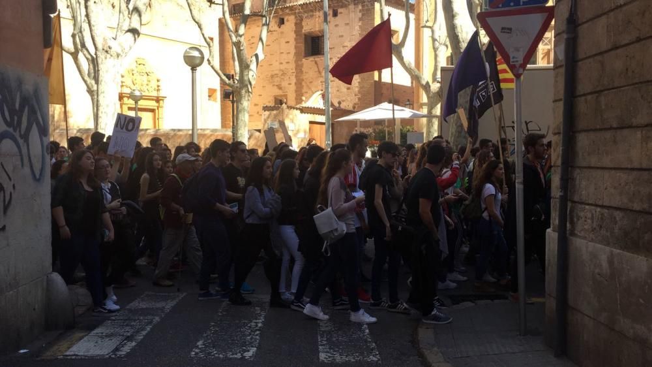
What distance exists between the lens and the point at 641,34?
4832 millimetres

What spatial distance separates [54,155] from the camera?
1130 centimetres

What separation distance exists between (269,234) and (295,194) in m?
0.53

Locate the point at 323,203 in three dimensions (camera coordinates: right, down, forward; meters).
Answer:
(-0.03, 0.20, 7.76)

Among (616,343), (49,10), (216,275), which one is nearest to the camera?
(616,343)

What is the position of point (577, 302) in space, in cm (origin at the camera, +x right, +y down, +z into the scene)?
(193, 91, 577)

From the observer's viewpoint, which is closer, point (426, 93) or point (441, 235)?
point (441, 235)

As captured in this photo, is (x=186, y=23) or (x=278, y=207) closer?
(x=278, y=207)

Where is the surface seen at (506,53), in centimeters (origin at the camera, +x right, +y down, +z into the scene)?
(155, -111, 645)

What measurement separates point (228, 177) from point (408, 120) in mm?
35214

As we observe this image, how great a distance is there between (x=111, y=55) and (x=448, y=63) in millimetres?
26791

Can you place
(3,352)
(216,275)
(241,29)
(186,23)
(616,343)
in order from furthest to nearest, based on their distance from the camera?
(186,23)
(241,29)
(216,275)
(3,352)
(616,343)

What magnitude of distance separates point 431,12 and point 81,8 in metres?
17.7

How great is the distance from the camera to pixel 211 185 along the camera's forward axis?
847 cm

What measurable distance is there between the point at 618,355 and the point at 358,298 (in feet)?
12.9

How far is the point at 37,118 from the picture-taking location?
7.09 m

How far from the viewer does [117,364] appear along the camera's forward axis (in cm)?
601

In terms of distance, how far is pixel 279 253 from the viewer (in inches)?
330

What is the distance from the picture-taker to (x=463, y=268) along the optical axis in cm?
1066

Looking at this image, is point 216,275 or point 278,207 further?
point 216,275

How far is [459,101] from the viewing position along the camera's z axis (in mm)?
10578

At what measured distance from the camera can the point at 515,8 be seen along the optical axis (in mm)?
6344

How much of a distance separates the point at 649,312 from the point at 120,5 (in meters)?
20.1
